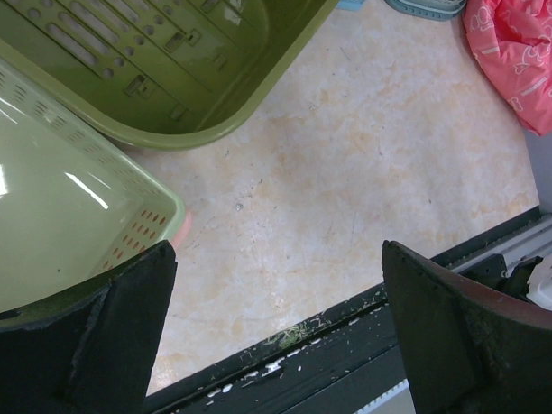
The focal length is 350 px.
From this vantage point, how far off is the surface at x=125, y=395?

10.2 cm

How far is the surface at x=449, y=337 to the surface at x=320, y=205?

38.5 cm

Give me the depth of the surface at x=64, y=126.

26.9 cm

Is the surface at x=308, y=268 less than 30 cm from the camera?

no

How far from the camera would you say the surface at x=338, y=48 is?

49.8 cm

